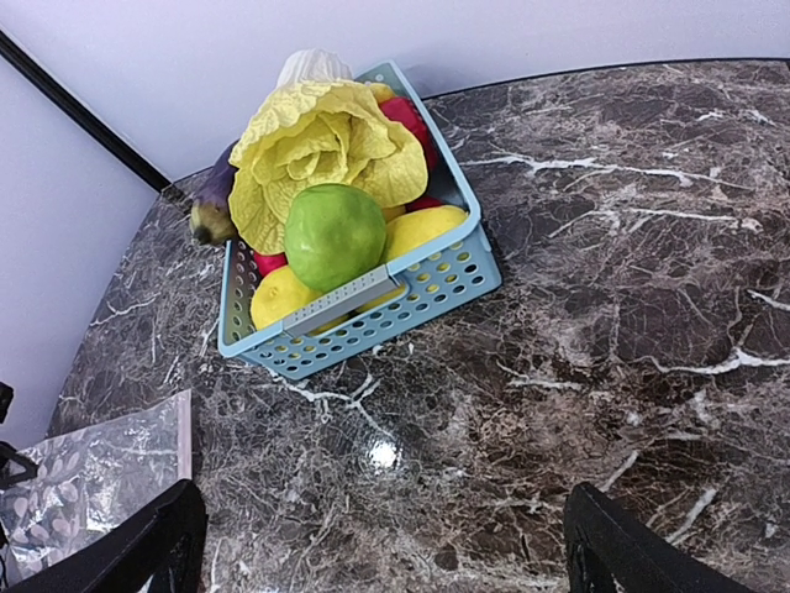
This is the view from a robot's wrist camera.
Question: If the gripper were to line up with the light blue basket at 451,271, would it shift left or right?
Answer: right

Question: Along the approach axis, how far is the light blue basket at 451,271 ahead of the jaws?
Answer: 19.2 cm

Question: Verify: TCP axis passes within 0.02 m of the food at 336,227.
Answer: no

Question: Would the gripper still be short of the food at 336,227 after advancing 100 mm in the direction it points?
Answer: yes

